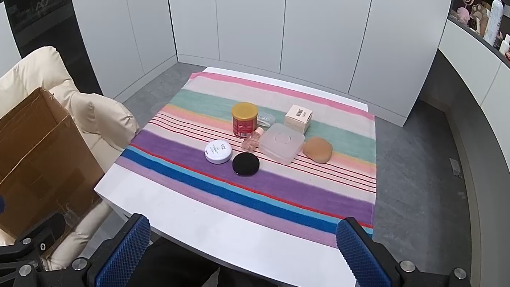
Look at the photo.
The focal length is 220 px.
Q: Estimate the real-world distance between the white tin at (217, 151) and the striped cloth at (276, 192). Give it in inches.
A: 5.7 in
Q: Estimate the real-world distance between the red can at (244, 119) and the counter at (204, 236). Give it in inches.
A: 9.5 in
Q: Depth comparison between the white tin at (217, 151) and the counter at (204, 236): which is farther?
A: the white tin
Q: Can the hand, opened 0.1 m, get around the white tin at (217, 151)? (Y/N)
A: Y
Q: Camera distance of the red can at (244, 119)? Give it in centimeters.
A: 45.4 cm
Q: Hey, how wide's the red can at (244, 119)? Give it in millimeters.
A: 51 mm
